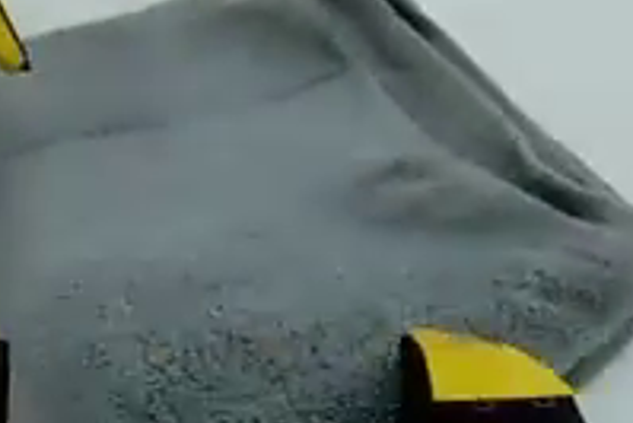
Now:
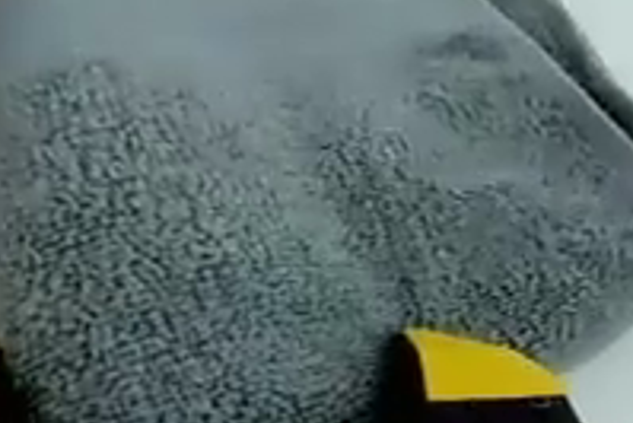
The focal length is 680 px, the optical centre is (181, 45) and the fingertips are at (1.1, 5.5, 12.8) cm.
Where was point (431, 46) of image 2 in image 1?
[368, 177]
